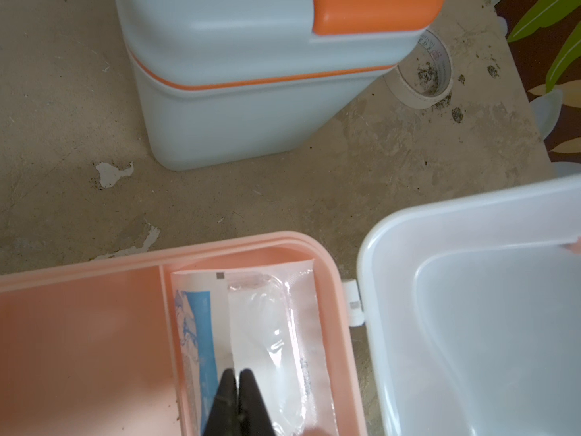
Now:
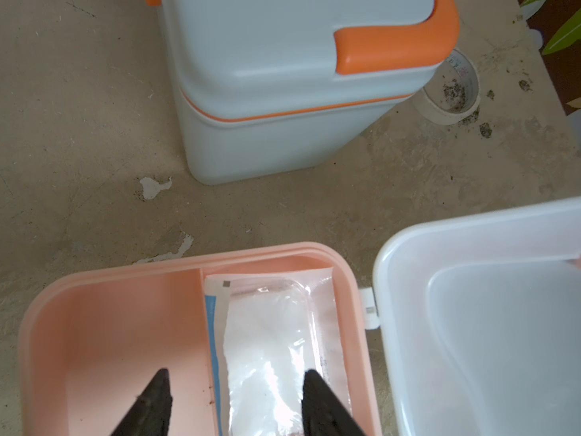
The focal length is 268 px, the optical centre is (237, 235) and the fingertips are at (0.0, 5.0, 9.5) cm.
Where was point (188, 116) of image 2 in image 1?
[144, 86]
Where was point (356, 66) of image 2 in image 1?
[335, 25]
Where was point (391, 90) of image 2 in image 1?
[373, 58]
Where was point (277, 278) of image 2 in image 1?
[252, 273]
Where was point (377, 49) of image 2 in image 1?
[358, 6]
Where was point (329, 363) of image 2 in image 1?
[310, 364]
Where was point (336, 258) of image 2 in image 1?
[317, 248]
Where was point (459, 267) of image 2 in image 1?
[449, 254]
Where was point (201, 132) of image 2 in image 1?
[159, 105]
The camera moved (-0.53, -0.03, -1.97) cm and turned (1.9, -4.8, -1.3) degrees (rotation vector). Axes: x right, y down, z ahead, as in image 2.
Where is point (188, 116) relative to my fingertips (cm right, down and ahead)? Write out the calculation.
Match in image 1: (144, 86)
Lens distortion: small
Without the rotation = (144, 86) rotated by (-1.9, 4.8, 1.3) degrees = (173, 99)
Parallax in y = 99 − 116 = -17 px
Pixels from centre = 99 − 235 = -136 px
Depth = (focal length × move down − pixels from centre × move ahead) / parallax = (268 × (-0.03) − (-136) × (-1.97)) / (-17) = (-8.04 − 267.92) / (-17) = -275.96 / (-17) = 16.2 cm
Right of the camera ≈ -3.0 cm
Down from the camera ≈ -6.7 cm
Offset = (right, down, depth) − fingertips = (-3.0, -6.7, 16.2) − (0.0, 5.0, 9.5) = (-3.0, -11.7, 6.7) cm
Between the fingers? no
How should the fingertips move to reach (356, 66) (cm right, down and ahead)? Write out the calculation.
Match in image 1: (335, 25)
Lens distortion: small
Without the rotation = (335, 25) rotated by (-1.9, 4.8, 1.3) degrees = (363, 34)
Parallax in y = 34 − 66 = -32 px
Pixels from centre = 34 − 235 = -201 px
Depth = (focal length × move down − pixels from centre × move ahead) / parallax = (268 × (-0.03) − (-201) × (-1.97)) / (-32) = (-8.04 − 395.97) / (-32) = -404.01 / (-32) = 12.6 cm
Right of the camera ≈ 5.6 cm
Down from the camera ≈ -7.5 cm
Offset = (right, down, depth) − fingertips = (5.6, -7.5, 12.6) − (0.0, 5.0, 9.5) = (5.6, -12.5, 3.1) cm
Between the fingers? no
